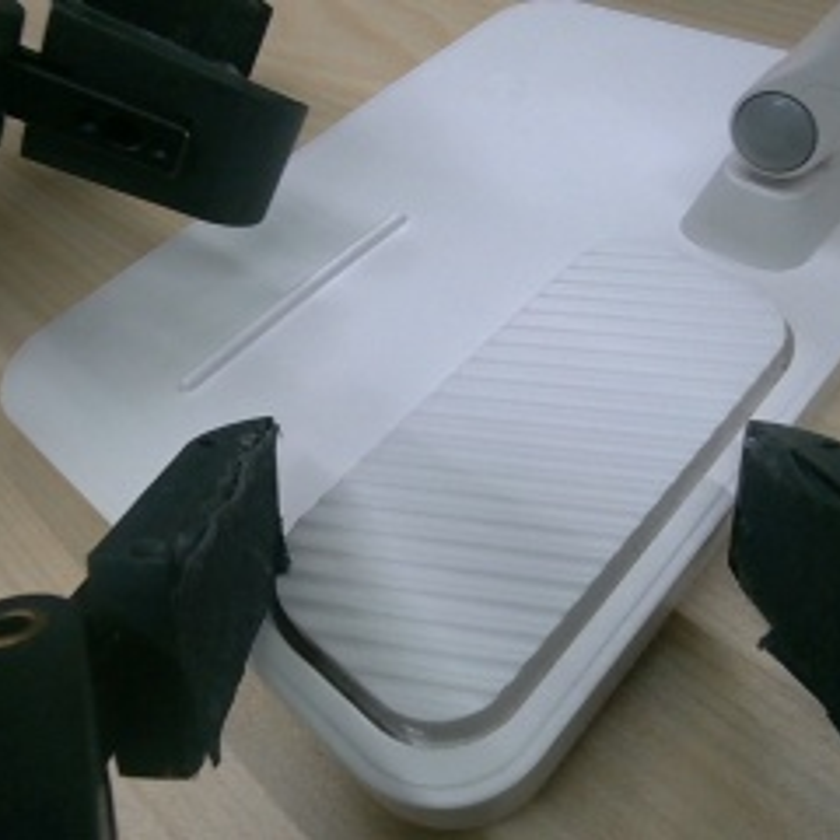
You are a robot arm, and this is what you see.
Input: What distance is the hinge @ 799,134 from the camera at in metres? Round it.
Output: Its depth is about 0.11 m.
